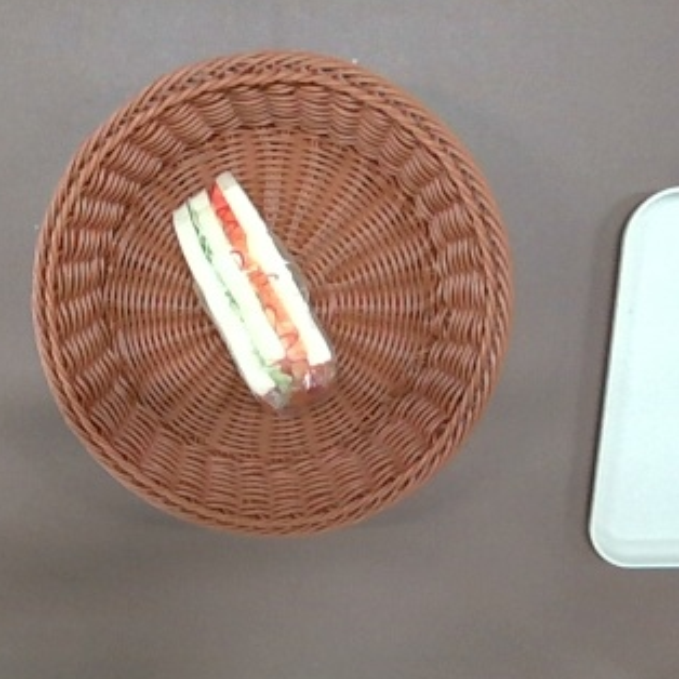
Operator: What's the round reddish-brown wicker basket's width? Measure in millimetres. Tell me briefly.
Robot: It's about 289 mm across.
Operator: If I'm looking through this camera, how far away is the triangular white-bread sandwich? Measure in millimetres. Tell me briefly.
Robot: Depth: 466 mm.
